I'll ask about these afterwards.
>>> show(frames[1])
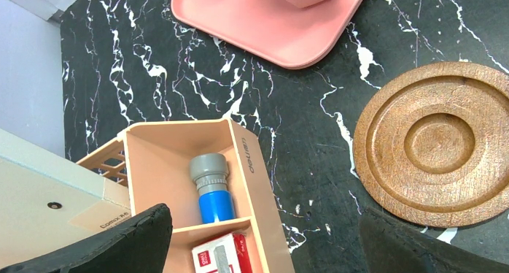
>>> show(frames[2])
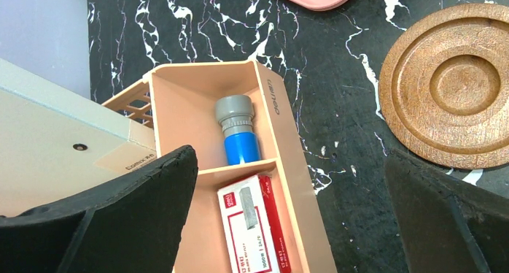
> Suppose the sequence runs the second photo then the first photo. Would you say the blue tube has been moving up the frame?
no
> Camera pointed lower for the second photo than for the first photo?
yes
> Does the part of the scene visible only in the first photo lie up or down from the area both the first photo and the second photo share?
up
